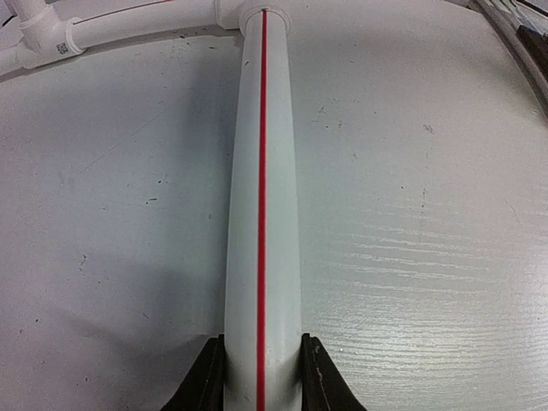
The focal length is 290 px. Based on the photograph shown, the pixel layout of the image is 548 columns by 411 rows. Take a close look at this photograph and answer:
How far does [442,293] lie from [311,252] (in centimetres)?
6.1

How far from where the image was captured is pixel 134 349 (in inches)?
3.87

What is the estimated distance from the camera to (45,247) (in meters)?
0.12

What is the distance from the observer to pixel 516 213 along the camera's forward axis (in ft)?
0.39

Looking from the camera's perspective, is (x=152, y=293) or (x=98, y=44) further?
(x=98, y=44)

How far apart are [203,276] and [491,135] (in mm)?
184

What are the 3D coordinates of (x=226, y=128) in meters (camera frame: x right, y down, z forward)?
(-0.021, -0.037, 0.146)

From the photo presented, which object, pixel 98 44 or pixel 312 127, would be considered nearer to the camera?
pixel 312 127

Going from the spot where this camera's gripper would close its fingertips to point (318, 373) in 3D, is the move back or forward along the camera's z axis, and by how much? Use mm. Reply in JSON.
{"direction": "back", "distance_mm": 29}

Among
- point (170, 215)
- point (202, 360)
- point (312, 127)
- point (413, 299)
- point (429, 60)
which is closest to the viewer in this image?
point (202, 360)

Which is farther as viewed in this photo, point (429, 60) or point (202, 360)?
point (429, 60)

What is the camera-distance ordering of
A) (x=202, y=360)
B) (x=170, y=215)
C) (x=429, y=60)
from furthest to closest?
(x=429, y=60) > (x=170, y=215) > (x=202, y=360)

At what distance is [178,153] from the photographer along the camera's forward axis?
0.14 m

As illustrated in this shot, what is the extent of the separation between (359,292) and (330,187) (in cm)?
4.8

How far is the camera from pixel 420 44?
185mm

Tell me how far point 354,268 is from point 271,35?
131 millimetres

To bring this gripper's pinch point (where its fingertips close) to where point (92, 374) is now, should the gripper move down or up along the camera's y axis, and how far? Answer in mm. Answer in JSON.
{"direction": "down", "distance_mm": 21}

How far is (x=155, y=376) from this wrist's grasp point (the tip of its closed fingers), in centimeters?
4.7

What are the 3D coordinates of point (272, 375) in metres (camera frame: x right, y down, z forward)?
(0.002, 0.050, 0.073)

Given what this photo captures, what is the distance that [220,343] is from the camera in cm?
8.2

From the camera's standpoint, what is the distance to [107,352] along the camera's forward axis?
97mm

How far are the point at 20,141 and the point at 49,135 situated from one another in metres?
0.03

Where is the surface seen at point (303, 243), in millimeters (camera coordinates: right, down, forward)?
(15, 18, 117)

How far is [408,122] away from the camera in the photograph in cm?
14.6

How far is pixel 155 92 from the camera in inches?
6.42

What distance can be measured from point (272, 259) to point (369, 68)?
5.70 inches

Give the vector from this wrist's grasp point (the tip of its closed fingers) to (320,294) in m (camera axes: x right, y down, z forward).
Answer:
(0.021, -0.015, 0.014)
